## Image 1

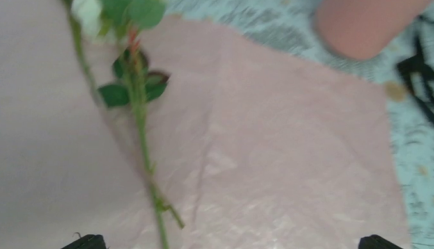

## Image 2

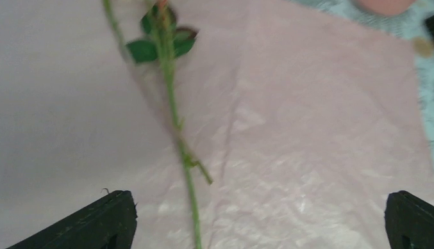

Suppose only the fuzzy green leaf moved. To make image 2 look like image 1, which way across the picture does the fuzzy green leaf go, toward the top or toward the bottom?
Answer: toward the bottom
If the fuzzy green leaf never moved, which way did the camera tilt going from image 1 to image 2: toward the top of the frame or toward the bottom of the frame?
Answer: toward the bottom of the frame
